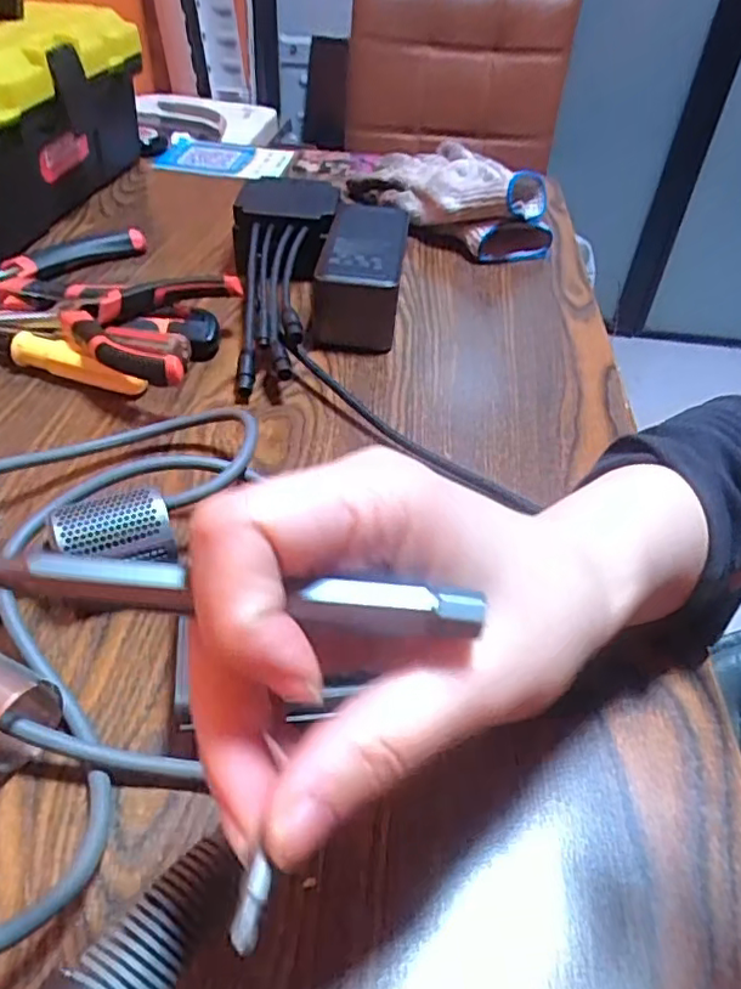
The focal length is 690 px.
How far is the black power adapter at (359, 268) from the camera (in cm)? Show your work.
Opposite edges: (367, 204), (347, 351)
Real span ≈ 10.2 cm
Apparent span = sqrt((367 - 347)^2 + (351 - 204)^2) = 148 px
Distance = focal length * real span / apparent span = 690 * 10.2 / 148 = 47.6 cm
